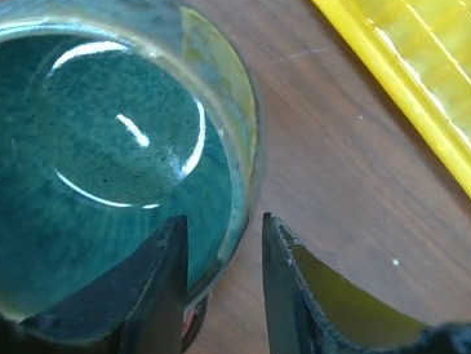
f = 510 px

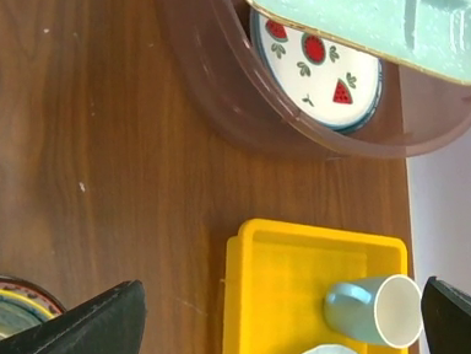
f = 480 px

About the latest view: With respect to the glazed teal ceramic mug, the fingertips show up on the left side of the frame.
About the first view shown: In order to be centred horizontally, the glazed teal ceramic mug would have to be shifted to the right.
